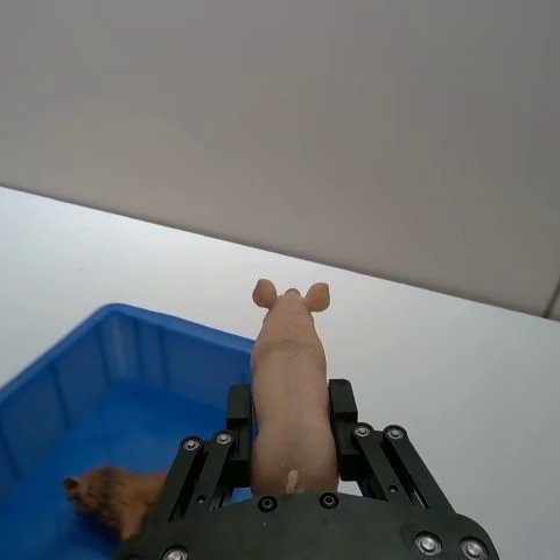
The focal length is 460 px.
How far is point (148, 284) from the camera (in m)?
0.505
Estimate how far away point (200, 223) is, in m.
0.611
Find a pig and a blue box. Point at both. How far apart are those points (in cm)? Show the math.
Pig: at (293, 461), depth ~ 13.5 cm
Blue box: at (140, 379), depth ~ 37.4 cm
Difference in the image plane ~ 12.0 cm
Depth difference = 37.4 - 13.5 = 23.9 cm
Total distance = sqrt(difference in the image plane**2 + depth difference**2) = sqrt(12.0**2 + 23.9**2) = 26.7 cm
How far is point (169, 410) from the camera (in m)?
0.358
